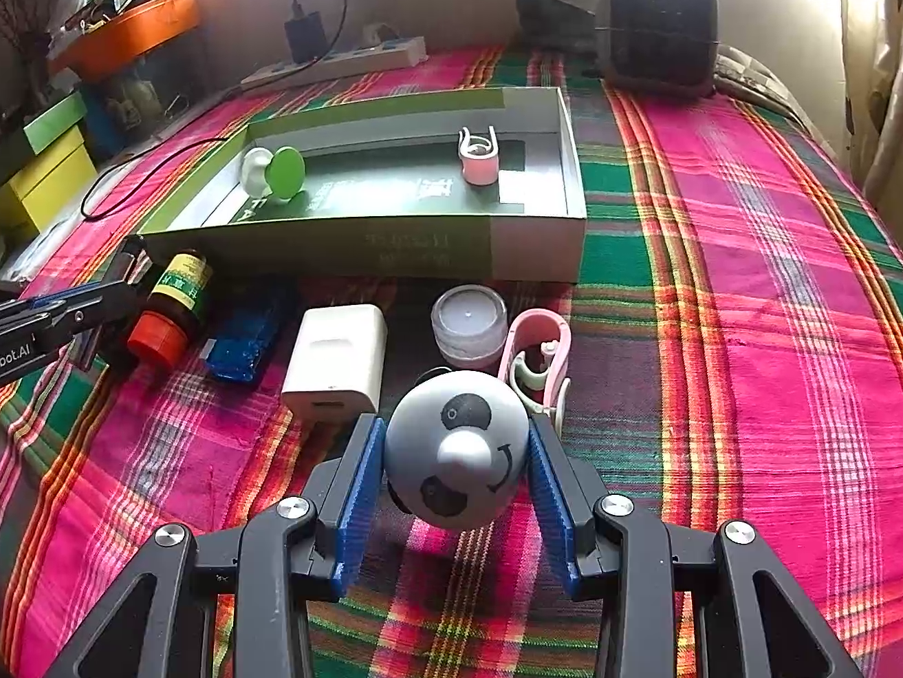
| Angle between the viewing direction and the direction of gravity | 39° |
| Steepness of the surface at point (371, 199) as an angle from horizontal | 1° |
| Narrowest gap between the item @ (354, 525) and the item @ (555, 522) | 3.8 centimeters |
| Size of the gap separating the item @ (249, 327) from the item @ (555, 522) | 10.8 centimeters |
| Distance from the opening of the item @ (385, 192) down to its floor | 3.3 centimeters |
